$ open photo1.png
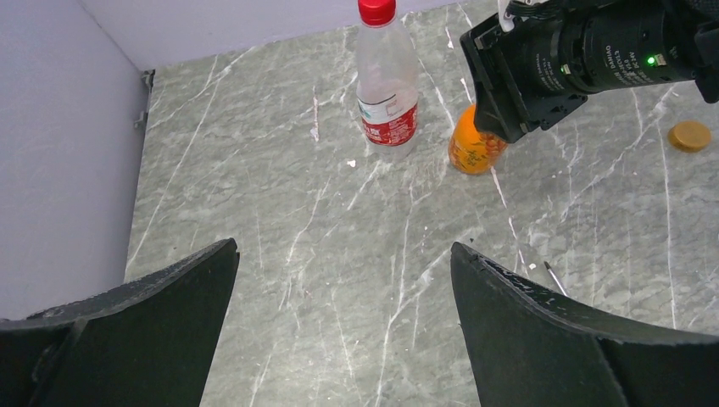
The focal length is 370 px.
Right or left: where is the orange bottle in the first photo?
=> Right.
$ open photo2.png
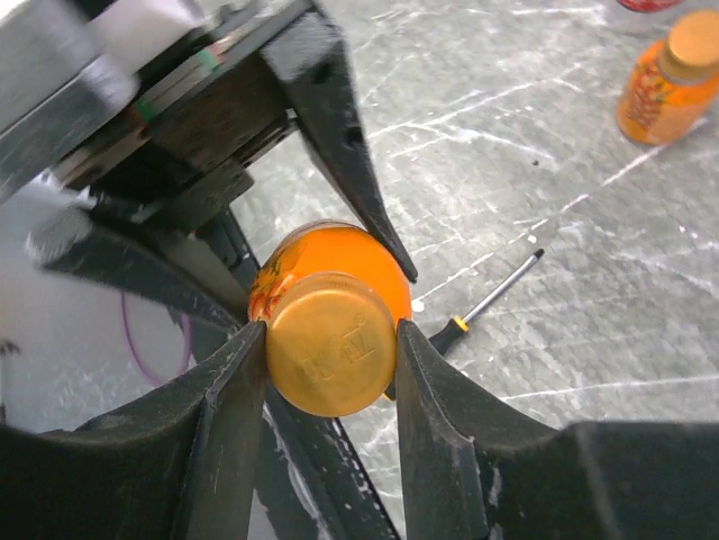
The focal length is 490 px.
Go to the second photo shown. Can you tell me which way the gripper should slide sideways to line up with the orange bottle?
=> Right.
